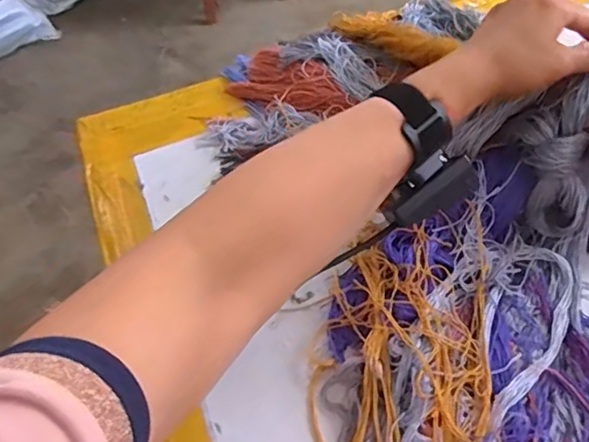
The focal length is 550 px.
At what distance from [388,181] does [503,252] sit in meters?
0.160

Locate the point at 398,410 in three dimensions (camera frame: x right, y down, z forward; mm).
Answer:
(77, 135, 400)

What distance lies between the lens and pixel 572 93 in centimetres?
40.4

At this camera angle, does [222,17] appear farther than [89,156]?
Yes

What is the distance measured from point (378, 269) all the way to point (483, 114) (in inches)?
6.38

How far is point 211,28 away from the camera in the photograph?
1.808 metres

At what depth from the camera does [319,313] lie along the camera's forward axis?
47.5 centimetres

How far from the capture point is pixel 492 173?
463mm

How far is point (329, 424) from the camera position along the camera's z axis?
0.427 meters

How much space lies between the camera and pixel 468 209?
1.486 ft

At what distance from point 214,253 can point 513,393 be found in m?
0.253

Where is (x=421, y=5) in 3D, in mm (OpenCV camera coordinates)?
(158, -267, 642)

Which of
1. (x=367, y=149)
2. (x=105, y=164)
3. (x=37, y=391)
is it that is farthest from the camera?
(x=105, y=164)

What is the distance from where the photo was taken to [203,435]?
0.434m

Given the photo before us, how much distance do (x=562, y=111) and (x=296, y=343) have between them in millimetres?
290

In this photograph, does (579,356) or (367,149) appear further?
(579,356)

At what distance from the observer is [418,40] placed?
49.7 cm

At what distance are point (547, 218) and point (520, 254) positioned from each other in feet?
0.130

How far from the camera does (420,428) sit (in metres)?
0.396

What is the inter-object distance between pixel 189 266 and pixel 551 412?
0.293 m

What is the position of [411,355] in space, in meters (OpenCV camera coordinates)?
(0.089, 0.100, 0.411)

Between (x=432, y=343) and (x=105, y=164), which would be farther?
(x=105, y=164)

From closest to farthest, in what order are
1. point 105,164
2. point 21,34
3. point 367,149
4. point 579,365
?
point 367,149, point 579,365, point 105,164, point 21,34
